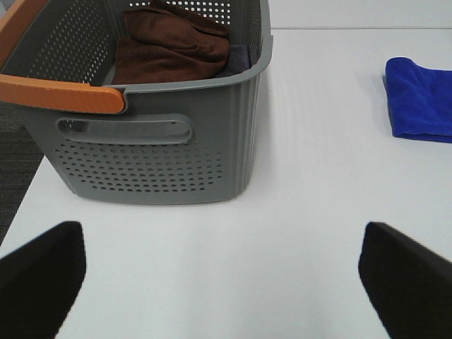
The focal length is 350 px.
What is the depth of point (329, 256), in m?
0.376
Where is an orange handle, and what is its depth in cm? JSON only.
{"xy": [59, 95], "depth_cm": 27.2}
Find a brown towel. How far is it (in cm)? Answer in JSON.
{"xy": [172, 46], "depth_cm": 53.4}
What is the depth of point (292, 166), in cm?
45.6
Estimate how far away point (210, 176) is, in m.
0.373
